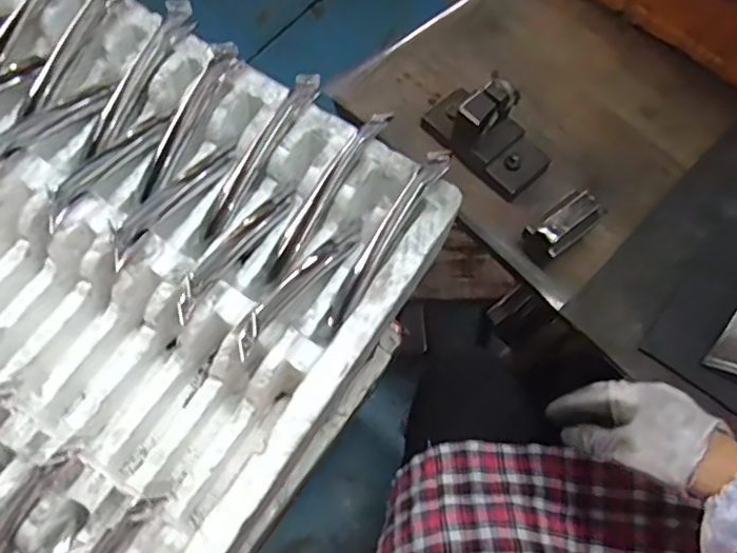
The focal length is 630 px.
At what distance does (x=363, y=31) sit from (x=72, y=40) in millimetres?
1256

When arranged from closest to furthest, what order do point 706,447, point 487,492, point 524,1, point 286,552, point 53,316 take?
point 706,447 → point 53,316 → point 487,492 → point 524,1 → point 286,552

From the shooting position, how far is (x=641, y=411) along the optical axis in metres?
0.469

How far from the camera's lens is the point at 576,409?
516 mm

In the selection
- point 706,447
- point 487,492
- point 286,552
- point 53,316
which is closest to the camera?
point 706,447

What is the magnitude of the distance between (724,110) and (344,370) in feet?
1.787

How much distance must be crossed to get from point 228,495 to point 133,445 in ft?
0.316

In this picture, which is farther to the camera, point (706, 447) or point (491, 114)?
point (491, 114)

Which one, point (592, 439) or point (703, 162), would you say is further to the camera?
point (703, 162)

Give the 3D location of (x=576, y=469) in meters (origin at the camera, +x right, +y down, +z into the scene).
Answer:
(0.202, 0.189, 0.618)

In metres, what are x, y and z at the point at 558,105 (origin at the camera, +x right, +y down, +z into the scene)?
(0.223, -0.201, 0.756)

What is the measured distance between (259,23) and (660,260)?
54.94 inches

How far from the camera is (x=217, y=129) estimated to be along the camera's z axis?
55.4 cm

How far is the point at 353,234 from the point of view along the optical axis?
55.6 centimetres

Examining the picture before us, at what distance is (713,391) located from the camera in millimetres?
586

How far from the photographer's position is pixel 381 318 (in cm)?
48.3

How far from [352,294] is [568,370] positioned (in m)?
0.271

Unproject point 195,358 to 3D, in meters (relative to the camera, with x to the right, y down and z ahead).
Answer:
(-0.139, 0.066, 0.492)

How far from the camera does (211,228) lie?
0.545m

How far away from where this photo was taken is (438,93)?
710 mm

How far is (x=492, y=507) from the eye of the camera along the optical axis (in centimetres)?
57.5

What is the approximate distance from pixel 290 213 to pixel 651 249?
0.354m

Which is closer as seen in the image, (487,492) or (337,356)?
(337,356)
